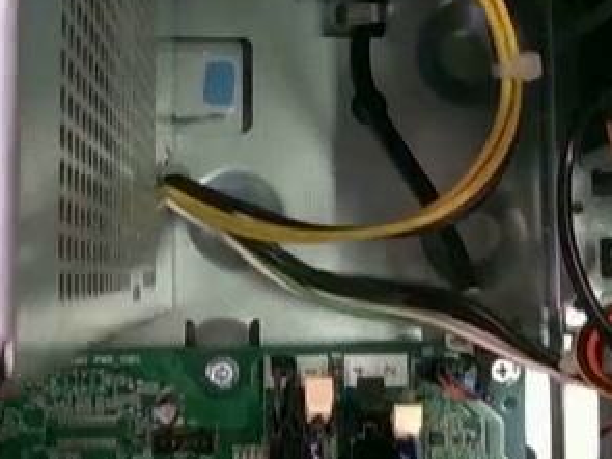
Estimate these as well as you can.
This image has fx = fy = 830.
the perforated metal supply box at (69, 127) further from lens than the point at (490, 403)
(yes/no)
no
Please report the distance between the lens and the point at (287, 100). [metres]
0.228
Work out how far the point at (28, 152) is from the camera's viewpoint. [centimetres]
7.6
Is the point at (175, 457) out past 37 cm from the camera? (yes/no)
no
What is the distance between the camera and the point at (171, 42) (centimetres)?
21.8
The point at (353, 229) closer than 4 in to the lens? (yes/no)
no
